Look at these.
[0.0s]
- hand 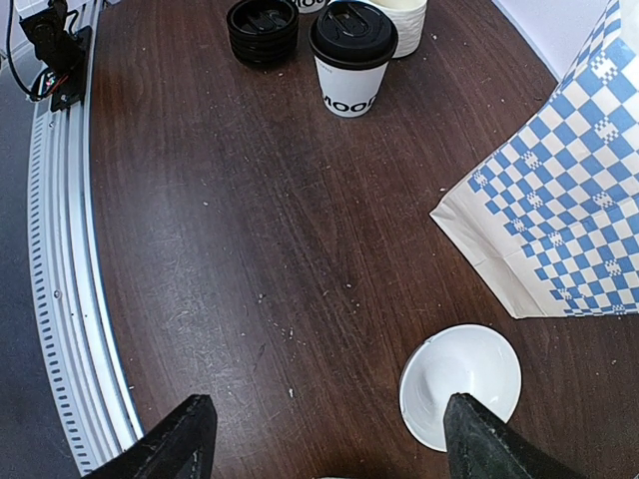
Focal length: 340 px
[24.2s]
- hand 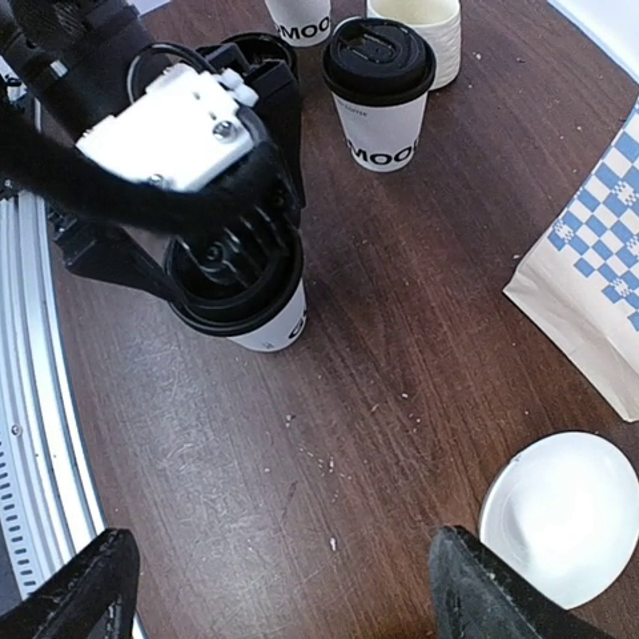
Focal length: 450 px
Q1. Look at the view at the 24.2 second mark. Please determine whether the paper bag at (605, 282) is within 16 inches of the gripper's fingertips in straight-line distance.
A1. Yep

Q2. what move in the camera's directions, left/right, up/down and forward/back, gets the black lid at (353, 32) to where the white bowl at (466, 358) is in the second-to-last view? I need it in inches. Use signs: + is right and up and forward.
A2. [4.5, -12.3, 1.0]

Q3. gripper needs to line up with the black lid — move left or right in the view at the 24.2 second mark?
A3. right

